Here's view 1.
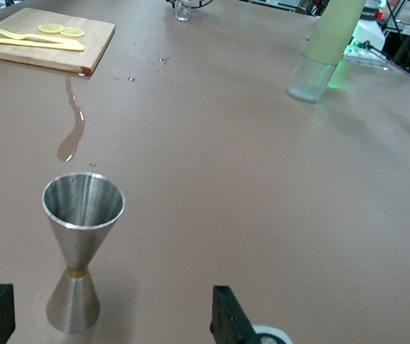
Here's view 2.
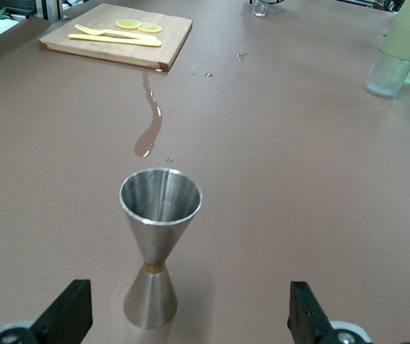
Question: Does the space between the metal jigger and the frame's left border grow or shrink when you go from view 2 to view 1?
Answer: Shrink

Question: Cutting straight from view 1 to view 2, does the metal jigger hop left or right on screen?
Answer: Right

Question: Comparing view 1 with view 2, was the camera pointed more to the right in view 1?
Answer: Yes

